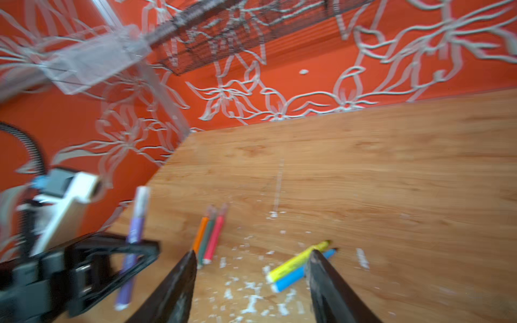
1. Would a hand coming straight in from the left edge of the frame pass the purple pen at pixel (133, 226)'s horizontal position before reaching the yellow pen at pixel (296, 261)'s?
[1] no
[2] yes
2
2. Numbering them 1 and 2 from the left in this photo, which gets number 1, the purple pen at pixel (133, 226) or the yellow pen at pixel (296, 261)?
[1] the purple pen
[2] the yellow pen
1
